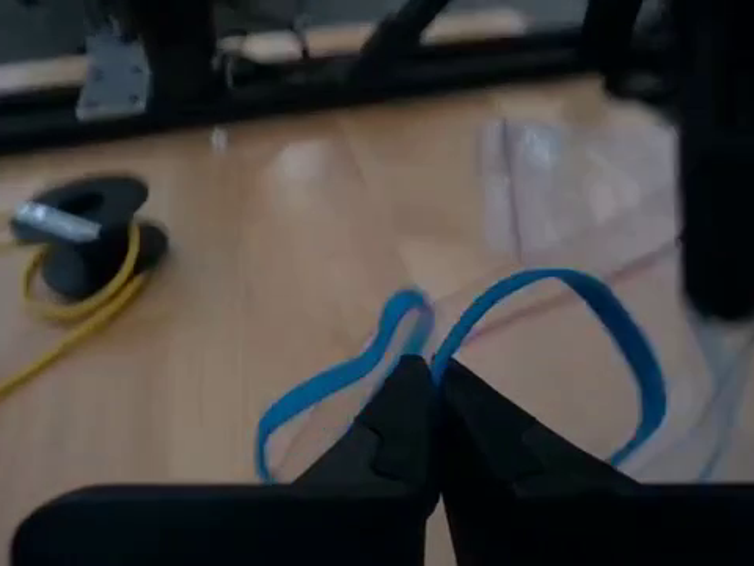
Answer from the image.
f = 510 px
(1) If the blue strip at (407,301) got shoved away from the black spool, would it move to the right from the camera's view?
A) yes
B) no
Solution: A
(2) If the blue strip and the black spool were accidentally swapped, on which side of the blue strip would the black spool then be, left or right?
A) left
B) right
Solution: B
